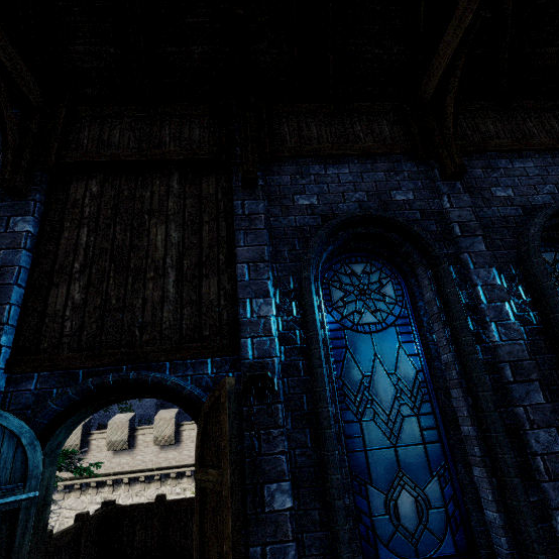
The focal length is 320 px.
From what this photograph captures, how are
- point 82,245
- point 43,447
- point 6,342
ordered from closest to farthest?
point 43,447, point 6,342, point 82,245

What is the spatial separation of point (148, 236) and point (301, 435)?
313 centimetres

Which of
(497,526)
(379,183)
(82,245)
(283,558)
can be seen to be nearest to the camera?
(283,558)

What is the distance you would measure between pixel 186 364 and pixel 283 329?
3.90ft

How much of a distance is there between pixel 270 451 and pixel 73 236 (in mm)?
3646

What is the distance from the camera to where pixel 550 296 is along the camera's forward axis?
12.9 ft

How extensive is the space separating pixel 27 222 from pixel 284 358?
3.69m

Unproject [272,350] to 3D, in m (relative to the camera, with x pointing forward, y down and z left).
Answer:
(3.64, 0.81, 0.07)

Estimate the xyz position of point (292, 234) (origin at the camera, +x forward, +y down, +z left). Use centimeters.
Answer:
(438, -60, -17)

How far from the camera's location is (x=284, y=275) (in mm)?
4116

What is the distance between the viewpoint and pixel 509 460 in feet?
10.1

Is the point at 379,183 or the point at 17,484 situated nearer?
the point at 17,484

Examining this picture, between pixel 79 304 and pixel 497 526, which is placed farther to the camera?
pixel 79 304

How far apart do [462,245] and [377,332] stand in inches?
64.9

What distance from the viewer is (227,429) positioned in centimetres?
277

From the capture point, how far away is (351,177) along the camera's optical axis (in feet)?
15.9

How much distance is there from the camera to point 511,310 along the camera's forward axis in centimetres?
400

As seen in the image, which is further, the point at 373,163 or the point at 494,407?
the point at 373,163

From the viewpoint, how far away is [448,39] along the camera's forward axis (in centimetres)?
454

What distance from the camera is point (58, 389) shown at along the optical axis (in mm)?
3509

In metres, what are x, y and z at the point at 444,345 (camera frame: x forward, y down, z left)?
(3.81, 0.79, -1.97)

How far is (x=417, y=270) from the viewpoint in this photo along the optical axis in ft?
14.2

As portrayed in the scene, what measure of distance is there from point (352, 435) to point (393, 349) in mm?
1200
